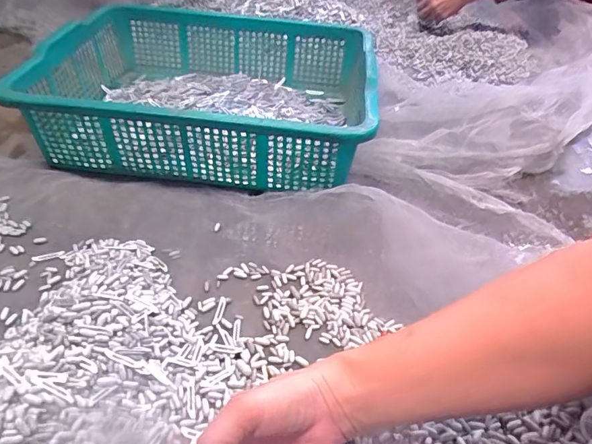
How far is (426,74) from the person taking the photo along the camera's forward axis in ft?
3.059

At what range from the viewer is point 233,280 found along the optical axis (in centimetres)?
51.2

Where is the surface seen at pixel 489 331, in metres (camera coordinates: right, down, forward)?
(0.114, 0.065, 0.269)

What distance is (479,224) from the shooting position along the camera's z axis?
23.10 inches

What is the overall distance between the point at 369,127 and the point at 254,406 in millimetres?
360

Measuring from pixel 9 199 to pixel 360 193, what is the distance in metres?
0.450

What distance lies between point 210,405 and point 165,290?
0.458ft

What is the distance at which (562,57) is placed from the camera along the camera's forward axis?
101.3 centimetres

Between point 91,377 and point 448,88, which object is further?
point 448,88

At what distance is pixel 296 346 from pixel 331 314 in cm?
5.2

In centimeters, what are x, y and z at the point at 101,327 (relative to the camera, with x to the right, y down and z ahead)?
(-17.2, 9.4, 40.3)

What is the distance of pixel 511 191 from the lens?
2.143ft

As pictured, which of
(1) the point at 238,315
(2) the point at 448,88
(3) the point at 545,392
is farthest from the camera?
(2) the point at 448,88

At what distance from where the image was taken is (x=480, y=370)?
268mm

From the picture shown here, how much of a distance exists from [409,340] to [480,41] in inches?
35.34

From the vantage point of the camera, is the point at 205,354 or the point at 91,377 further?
the point at 205,354

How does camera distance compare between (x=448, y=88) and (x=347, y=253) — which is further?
(x=448, y=88)

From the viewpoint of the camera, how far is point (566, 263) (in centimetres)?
27.1

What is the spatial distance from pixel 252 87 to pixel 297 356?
545 millimetres

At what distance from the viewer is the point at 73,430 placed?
1.092 ft

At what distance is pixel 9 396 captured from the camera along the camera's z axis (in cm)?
32.5

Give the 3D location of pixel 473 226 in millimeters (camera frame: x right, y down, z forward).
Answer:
(227, 5, 587)

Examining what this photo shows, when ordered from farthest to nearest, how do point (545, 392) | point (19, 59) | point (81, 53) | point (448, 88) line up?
point (19, 59) → point (448, 88) → point (81, 53) → point (545, 392)
